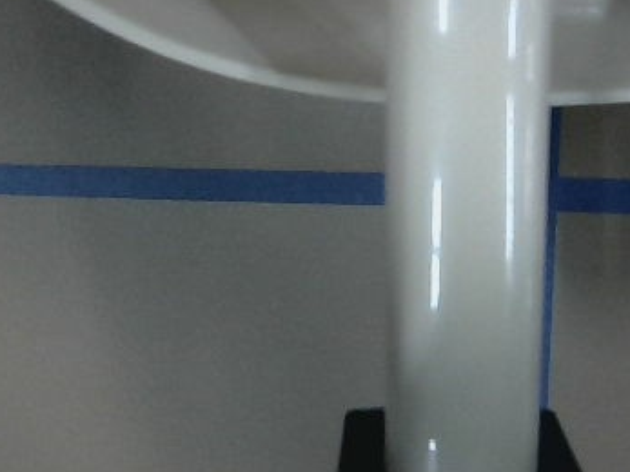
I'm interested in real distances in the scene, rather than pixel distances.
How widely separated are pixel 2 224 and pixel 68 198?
25mm

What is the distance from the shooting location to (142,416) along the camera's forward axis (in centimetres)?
29.0

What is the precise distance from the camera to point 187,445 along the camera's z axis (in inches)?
11.42

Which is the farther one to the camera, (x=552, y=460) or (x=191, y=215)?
(x=191, y=215)

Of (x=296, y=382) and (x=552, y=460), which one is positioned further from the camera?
(x=296, y=382)

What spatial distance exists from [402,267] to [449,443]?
0.030 m

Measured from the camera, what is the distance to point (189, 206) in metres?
0.247

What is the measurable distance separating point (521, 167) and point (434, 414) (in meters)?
0.043

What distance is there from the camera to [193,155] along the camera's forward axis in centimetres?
23.9

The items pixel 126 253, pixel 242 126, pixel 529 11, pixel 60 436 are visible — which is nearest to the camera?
pixel 529 11

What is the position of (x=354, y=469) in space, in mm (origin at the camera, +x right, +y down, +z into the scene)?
(7, 37, 138)

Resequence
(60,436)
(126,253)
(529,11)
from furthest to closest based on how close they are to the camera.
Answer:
(60,436) → (126,253) → (529,11)

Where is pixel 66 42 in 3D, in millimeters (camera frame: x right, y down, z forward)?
(-67, -53, 231)

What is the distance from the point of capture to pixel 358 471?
0.451ft

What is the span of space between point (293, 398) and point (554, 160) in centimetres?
11.1

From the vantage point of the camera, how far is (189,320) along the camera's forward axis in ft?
0.873

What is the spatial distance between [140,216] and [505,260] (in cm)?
14.9

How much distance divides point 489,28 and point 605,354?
5.56 inches

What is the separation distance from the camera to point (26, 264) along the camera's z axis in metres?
0.272

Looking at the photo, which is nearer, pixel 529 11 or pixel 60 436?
pixel 529 11

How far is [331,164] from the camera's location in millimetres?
230

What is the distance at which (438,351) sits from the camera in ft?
0.444

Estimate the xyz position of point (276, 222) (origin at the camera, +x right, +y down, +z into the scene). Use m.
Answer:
(-0.011, -0.004, 0.242)
